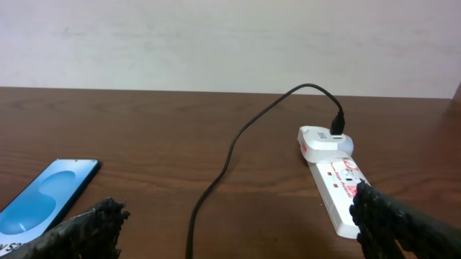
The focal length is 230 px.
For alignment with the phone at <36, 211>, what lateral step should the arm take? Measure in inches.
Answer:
left: 9.1 inches
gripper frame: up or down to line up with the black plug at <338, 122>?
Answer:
down
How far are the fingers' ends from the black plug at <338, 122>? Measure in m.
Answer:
0.292 meters
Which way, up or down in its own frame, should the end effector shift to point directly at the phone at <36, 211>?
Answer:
down
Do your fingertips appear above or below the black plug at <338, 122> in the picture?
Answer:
below
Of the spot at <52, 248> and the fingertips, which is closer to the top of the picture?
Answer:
the fingertips
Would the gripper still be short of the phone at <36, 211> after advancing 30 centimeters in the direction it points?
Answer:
no
